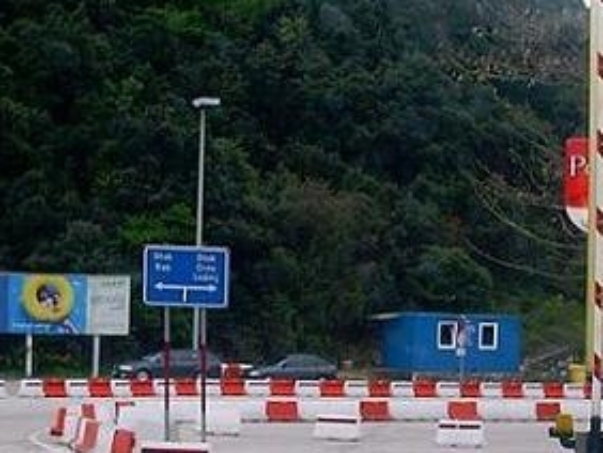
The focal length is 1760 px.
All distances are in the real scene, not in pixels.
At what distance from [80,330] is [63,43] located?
17.5 m

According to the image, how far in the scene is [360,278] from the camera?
75303mm

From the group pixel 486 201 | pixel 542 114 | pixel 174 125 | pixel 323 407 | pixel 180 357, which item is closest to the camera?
pixel 486 201

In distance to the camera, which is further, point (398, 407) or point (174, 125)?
point (174, 125)

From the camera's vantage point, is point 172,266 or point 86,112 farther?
point 86,112

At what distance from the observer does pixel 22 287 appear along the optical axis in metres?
65.6

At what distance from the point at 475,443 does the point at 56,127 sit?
4489 centimetres

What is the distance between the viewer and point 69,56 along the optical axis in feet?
257

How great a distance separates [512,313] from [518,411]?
31.4 m

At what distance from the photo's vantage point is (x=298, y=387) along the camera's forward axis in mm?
50002

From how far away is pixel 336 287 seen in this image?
75.6 m

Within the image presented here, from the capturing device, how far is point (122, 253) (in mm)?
73699

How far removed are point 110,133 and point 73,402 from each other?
28.2m

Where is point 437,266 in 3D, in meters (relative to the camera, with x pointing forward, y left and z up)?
(75.84, -5.83, -1.70)

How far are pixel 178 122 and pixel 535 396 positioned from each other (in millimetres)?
33639

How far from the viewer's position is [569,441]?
13820 mm

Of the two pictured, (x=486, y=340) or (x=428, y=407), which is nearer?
(x=428, y=407)

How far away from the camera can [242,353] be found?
7329cm

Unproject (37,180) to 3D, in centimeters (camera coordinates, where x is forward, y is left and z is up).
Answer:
(7358, 1103, 192)

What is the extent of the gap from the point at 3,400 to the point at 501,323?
79.4 feet

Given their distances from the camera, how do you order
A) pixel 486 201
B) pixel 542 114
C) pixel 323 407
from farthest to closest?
pixel 542 114 > pixel 323 407 > pixel 486 201

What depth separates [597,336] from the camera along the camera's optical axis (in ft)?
56.0

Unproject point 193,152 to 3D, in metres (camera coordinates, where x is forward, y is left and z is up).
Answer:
(75.53, 4.62, 3.15)
